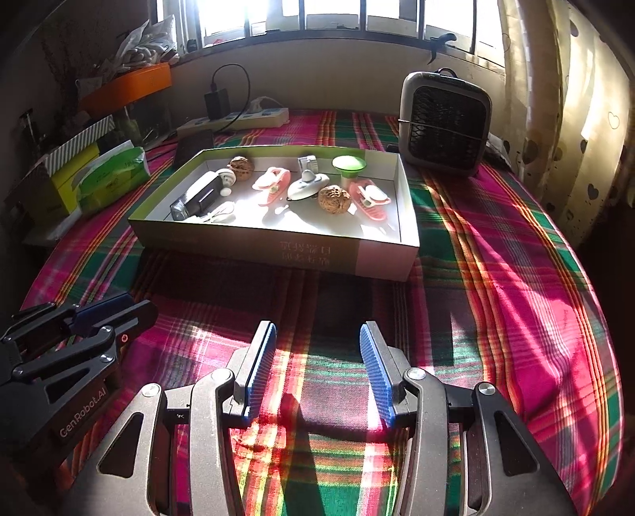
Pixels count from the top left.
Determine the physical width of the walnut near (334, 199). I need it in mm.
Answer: 29
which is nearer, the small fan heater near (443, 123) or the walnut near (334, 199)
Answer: walnut
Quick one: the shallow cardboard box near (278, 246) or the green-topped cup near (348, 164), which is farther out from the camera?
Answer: green-topped cup
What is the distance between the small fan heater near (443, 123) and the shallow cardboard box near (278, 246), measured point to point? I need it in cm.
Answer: 24.9
